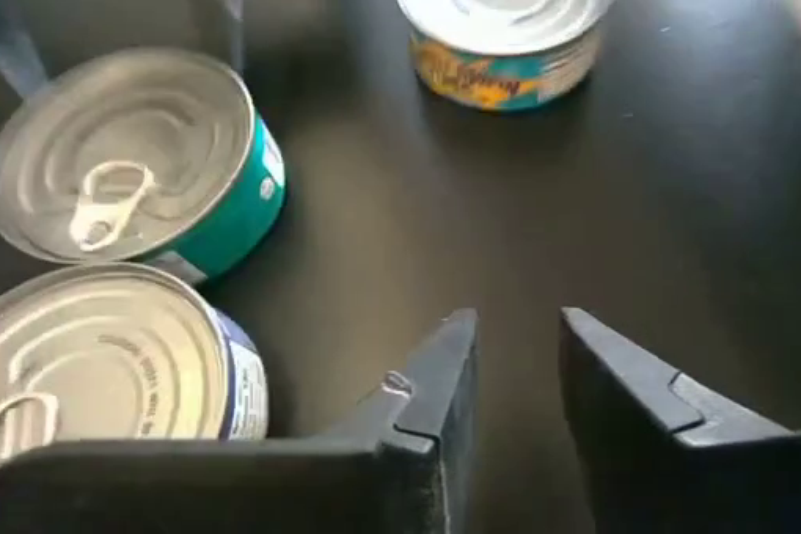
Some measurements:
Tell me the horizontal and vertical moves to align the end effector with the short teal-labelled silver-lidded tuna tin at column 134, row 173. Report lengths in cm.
left by 12.2, then up by 2.2
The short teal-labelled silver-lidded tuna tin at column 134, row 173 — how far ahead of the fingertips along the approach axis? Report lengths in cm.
6.6
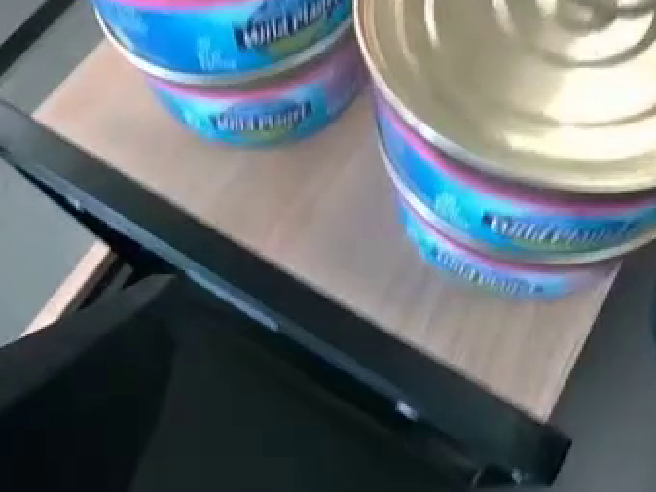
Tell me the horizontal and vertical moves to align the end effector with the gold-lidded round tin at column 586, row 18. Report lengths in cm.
right by 3.5, then up by 4.5
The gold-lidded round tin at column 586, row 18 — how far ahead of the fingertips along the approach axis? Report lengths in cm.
3.5
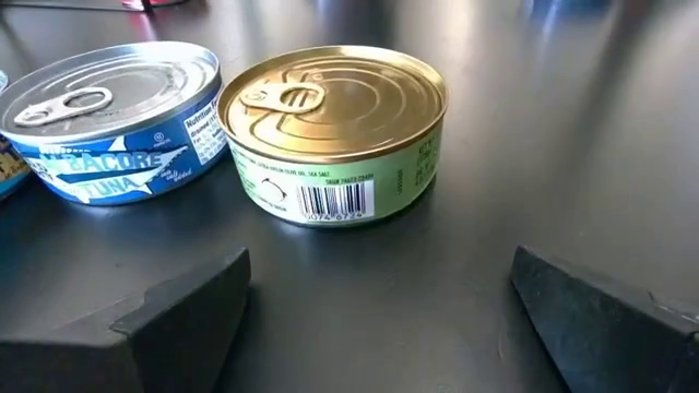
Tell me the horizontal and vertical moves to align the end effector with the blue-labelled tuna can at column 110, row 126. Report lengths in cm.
left by 9.8, then up by 3.7
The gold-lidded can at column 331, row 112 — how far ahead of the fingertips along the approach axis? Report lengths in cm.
3.0
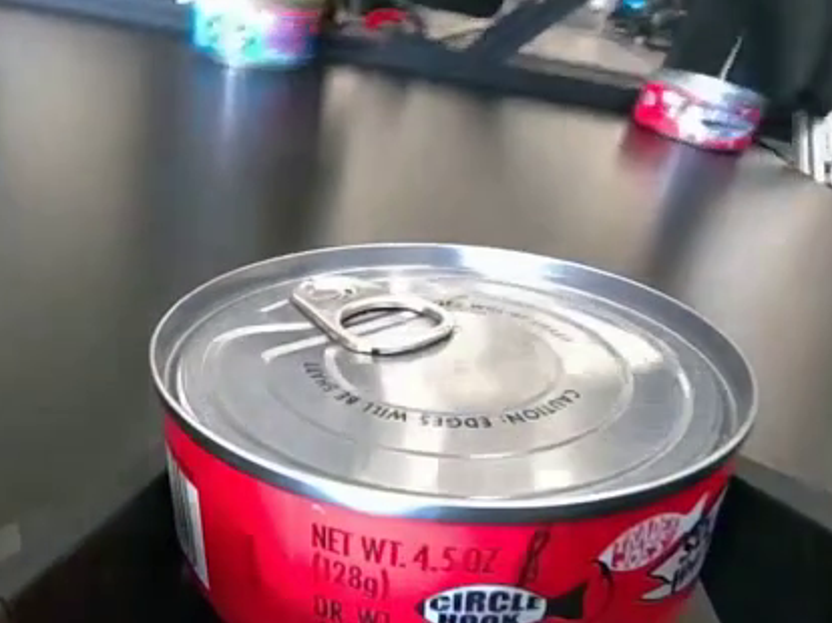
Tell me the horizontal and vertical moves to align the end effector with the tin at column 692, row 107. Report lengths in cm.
right by 20.0, then up by 6.4
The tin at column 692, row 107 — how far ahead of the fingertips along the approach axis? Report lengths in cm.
37.3
